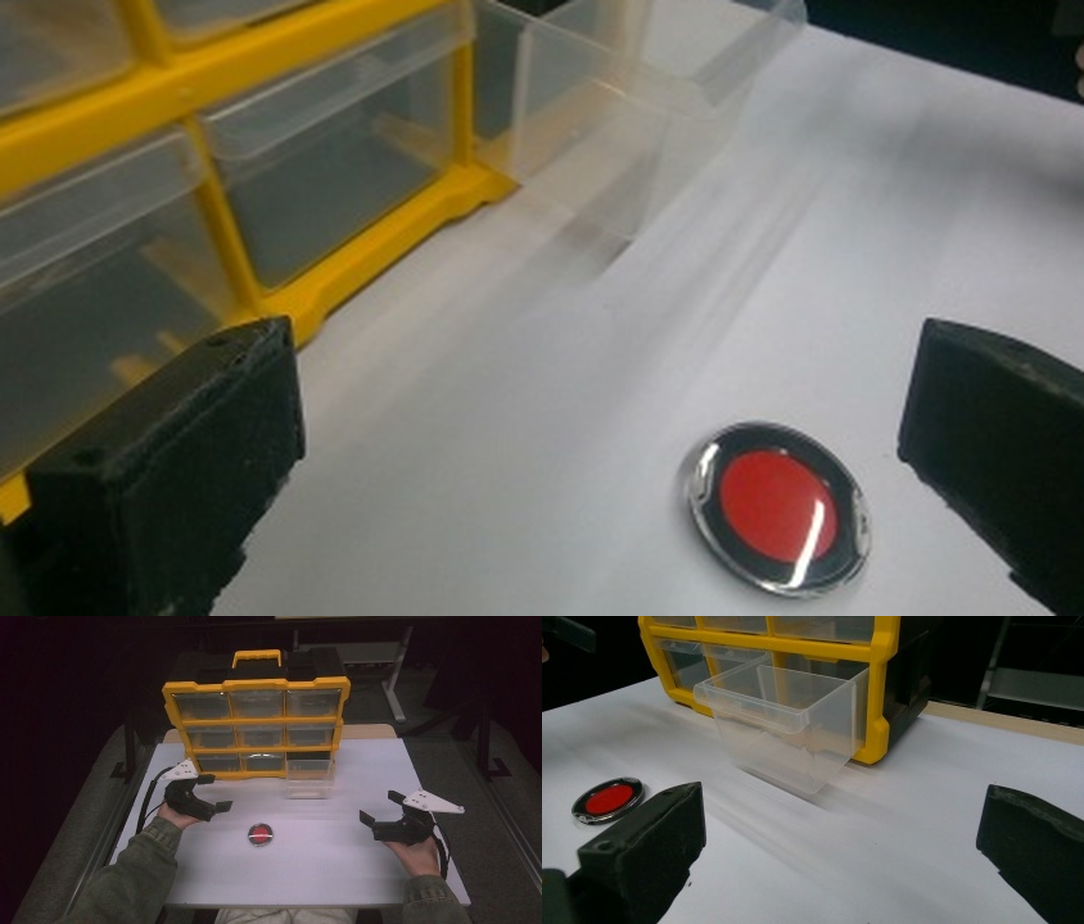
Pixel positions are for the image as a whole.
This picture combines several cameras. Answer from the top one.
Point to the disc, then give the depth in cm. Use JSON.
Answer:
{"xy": [776, 507], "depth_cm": 21.4}

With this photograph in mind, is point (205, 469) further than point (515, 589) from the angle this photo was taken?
No

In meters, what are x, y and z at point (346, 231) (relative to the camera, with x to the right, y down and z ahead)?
(-0.081, -0.032, 0.254)

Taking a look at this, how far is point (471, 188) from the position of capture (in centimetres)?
29.7

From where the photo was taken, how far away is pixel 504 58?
9.80 inches

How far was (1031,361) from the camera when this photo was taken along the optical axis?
0.07 metres

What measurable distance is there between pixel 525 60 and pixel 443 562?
18.9cm

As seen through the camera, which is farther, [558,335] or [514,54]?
[558,335]

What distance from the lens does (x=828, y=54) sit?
0.48 meters

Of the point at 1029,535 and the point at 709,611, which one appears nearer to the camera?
the point at 1029,535

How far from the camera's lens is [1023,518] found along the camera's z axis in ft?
0.23

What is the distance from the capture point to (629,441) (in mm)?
236

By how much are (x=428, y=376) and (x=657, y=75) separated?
0.14 m

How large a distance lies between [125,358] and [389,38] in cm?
13.7

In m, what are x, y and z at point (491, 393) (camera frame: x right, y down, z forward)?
(-0.020, 0.034, 0.246)

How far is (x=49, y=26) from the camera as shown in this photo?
0.449 ft

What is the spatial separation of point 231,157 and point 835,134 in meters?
0.37

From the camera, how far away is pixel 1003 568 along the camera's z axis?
8.46 inches
